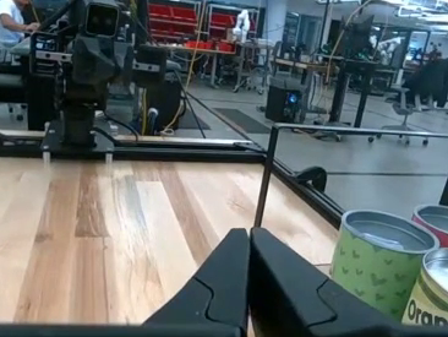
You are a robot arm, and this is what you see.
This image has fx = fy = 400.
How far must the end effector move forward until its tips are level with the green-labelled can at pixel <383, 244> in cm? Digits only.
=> 13.1
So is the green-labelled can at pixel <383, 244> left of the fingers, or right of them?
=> right
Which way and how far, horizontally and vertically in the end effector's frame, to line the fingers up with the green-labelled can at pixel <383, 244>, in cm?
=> right by 10.0 and down by 7.3
